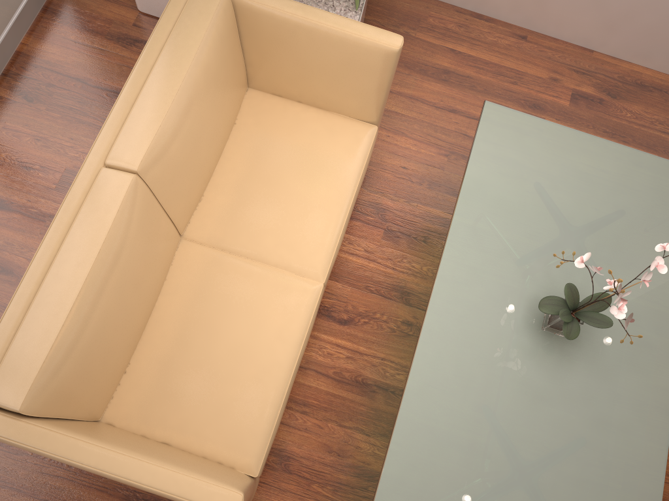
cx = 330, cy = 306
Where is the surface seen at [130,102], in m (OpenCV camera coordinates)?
(-0.67, -0.69, 1.95)

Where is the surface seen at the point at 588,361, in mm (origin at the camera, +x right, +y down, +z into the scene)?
(926, 198, 2064)

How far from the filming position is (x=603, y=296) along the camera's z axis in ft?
6.36

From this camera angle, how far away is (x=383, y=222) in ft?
9.13

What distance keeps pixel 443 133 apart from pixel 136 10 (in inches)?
68.4

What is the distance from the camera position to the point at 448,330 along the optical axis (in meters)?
2.06

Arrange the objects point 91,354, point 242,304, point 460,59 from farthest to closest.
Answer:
point 460,59 → point 242,304 → point 91,354

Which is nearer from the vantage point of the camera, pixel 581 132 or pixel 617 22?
pixel 581 132

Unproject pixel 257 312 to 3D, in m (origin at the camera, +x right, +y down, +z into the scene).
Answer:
(-0.27, 0.02, 2.16)

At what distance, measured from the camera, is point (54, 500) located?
2.29 meters

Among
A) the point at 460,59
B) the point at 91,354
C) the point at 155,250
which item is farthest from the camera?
the point at 460,59

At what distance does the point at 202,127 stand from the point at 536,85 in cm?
195

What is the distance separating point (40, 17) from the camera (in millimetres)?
2967

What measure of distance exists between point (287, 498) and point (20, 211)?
177 cm

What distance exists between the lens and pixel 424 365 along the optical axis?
2010 millimetres

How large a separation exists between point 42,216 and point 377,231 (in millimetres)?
1556

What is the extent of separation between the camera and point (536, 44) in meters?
3.19

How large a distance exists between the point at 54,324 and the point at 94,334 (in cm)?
14

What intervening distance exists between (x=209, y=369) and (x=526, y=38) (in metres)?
2.55

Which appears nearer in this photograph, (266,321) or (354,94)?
(266,321)

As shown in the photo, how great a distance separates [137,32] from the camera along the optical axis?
9.81 feet

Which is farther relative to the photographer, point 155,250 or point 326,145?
point 326,145

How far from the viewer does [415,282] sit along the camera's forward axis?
8.87 ft
